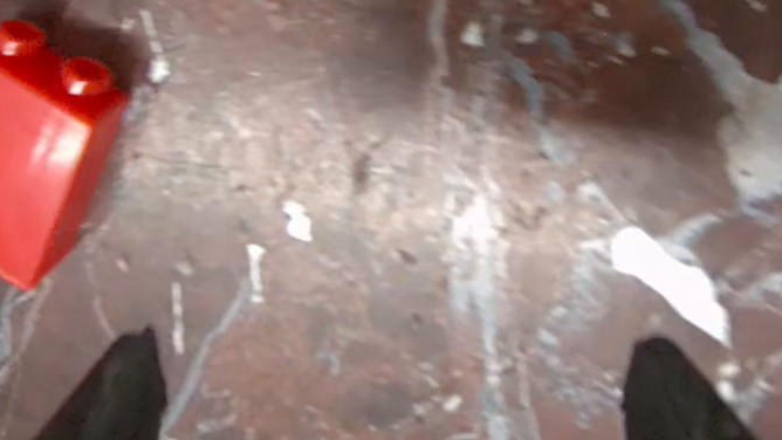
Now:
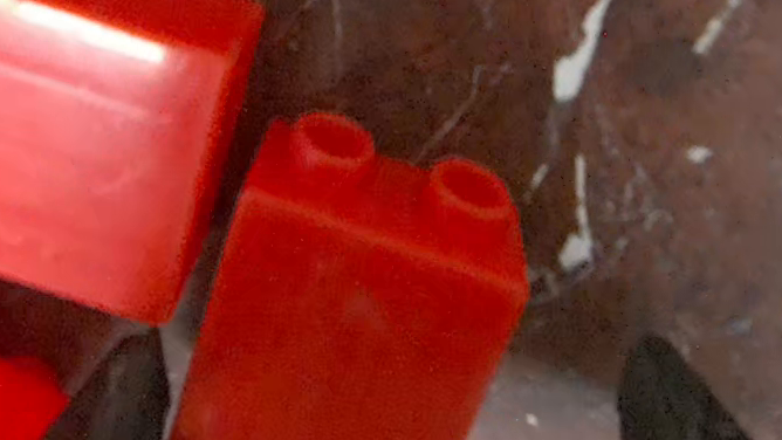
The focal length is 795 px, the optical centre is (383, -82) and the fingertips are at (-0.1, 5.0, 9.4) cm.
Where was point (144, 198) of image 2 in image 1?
out of view
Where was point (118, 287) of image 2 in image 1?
out of view
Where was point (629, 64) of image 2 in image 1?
out of view
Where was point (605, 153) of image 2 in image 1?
[157, 4]
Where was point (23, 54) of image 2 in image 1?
out of view
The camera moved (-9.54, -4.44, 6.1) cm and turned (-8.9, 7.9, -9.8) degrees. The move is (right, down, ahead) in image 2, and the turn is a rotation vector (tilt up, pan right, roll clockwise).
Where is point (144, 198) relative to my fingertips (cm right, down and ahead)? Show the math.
Same point in image 1: out of view, so can't triangulate
Depth: about 8.3 cm
Right of the camera: about -2.5 cm
Down from the camera: about 2.7 cm
Offset = (right, down, depth) - fingertips = (-2.5, 2.7, 8.3) - (-0.1, 5.0, 9.4) = (-2.4, -2.3, -1.1) cm
Between the fingers? no
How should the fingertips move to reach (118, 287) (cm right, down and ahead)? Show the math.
Same point in image 1: out of view, so can't triangulate
Depth: about 8.6 cm
Right of the camera: about -2.9 cm
Down from the camera: about 3.7 cm
Offset = (right, down, depth) - fingertips = (-2.9, 3.7, 8.6) - (-0.1, 5.0, 9.4) = (-2.8, -1.3, -0.8) cm
Between the fingers? maybe
